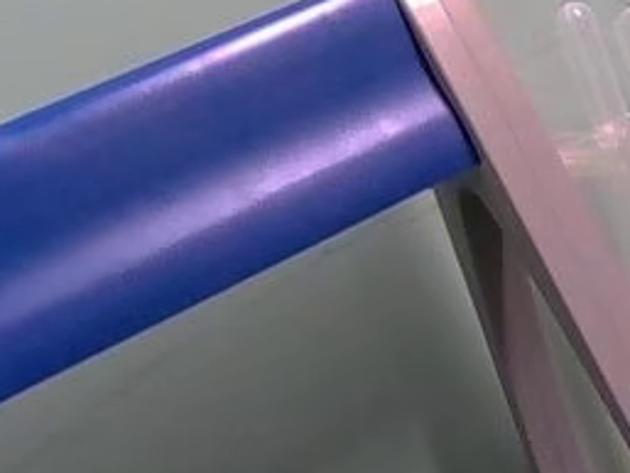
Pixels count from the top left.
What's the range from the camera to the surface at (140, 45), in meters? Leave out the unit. 0.415
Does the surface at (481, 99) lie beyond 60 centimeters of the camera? no
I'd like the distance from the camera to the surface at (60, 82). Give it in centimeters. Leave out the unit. 41.1
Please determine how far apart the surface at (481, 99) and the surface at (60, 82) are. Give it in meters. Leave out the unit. 0.193
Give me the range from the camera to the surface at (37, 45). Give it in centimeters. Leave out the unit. 40.7
